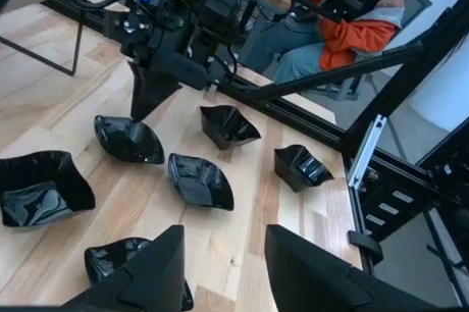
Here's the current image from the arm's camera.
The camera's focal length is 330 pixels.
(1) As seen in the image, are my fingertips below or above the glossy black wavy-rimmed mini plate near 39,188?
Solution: In the image, the fingertips are below the glossy black wavy-rimmed mini plate near 39,188.
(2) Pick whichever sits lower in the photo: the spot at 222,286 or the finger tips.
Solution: In the photo, the spot at 222,286 appears lower than the finger tips.
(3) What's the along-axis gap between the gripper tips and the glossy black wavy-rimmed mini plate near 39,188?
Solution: 23.8 cm forward.
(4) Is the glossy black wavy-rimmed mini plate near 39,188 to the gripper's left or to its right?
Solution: Hmm, left.
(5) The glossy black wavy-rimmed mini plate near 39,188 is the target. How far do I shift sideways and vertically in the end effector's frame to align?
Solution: You'd move 18.2 cm left and 7.0 cm down.
